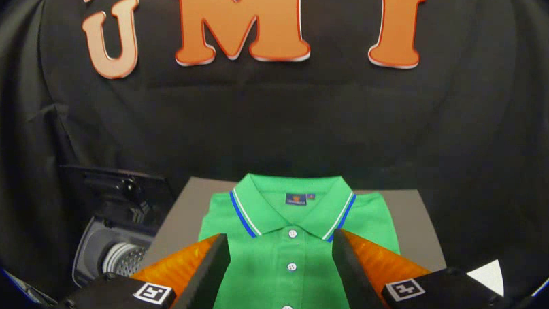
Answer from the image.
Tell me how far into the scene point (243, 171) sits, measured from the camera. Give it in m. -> 0.861m
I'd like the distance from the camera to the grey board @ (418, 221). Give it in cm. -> 34.7cm
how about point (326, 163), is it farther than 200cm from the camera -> No
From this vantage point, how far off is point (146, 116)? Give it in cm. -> 74.3cm
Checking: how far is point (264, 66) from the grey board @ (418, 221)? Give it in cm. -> 61.1cm
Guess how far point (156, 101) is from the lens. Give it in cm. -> 70.1cm
